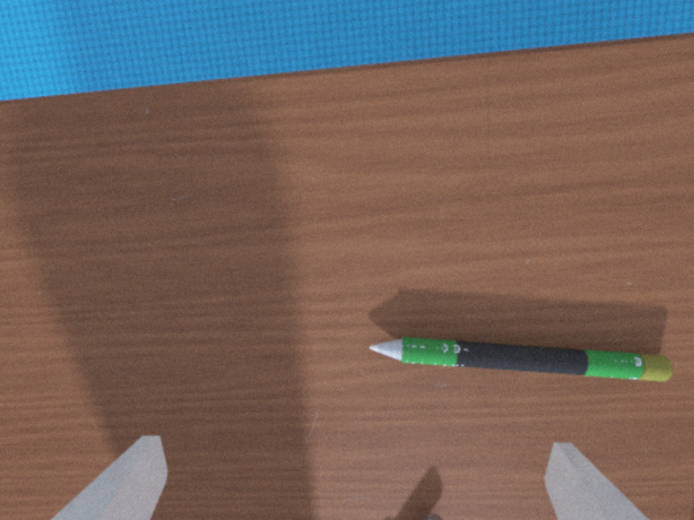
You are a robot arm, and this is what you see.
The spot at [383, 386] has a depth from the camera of 176 mm.
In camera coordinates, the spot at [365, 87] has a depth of 152 mm.
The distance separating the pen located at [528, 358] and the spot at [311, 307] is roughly 83 mm.
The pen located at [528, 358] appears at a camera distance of 158 mm.
